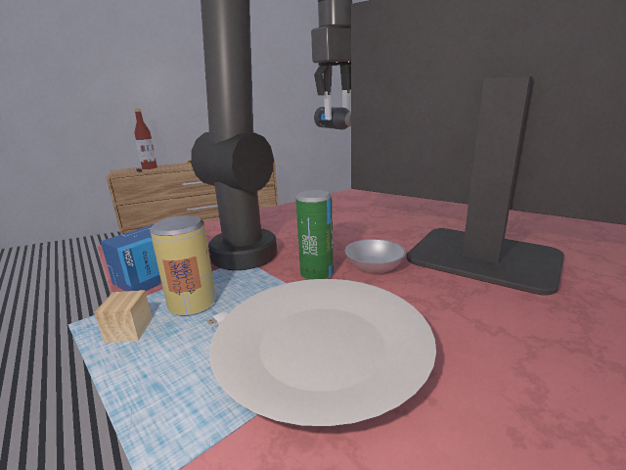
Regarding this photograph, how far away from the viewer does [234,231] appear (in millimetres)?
592

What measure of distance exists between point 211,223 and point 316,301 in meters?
0.434

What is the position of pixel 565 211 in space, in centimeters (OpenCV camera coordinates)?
(36.1, -3.3, 51.0)

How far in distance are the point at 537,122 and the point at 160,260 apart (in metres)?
0.539

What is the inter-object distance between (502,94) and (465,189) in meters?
0.151

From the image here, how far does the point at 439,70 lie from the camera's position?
54.7 centimetres

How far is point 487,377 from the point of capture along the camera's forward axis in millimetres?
358

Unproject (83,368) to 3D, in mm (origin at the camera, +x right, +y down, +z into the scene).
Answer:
(-955, 556, 1486)

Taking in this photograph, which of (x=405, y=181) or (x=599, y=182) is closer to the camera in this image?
(x=599, y=182)

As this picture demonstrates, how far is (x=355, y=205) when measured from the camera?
915mm

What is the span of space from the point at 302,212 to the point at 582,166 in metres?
0.385

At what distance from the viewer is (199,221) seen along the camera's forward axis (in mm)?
459

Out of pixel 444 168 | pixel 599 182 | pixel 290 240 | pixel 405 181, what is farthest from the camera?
pixel 290 240

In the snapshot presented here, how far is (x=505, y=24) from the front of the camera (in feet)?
1.581

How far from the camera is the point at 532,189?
0.525 m

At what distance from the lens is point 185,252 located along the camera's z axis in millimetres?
442

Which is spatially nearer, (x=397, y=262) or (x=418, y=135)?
(x=397, y=262)

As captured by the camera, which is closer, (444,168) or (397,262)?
(397,262)

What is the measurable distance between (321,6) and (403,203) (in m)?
0.476

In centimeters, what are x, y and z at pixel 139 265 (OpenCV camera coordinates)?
(-25.8, 4.6, 53.0)

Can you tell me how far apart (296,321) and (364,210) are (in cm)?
48.1

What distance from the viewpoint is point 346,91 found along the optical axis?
78.6 centimetres

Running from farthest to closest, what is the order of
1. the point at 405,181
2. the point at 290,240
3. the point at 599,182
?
the point at 290,240 → the point at 405,181 → the point at 599,182
